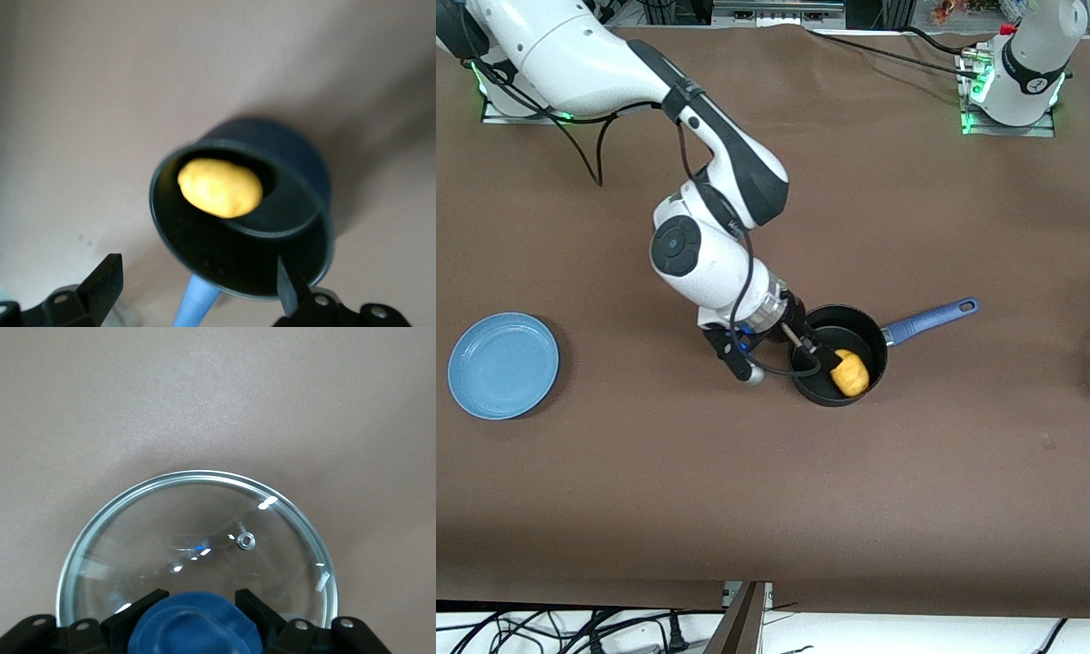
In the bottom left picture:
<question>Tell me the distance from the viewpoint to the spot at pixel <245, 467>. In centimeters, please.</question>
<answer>roughly 17.0 cm</answer>
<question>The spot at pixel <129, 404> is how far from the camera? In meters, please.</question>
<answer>roughly 0.158 m</answer>
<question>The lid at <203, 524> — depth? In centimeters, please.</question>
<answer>roughly 17.1 cm</answer>
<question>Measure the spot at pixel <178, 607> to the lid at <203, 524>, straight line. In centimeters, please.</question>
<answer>roughly 5.9 cm</answer>
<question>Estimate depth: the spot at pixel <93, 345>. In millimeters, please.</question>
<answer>roughly 152 mm</answer>
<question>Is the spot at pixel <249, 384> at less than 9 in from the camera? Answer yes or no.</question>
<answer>yes</answer>
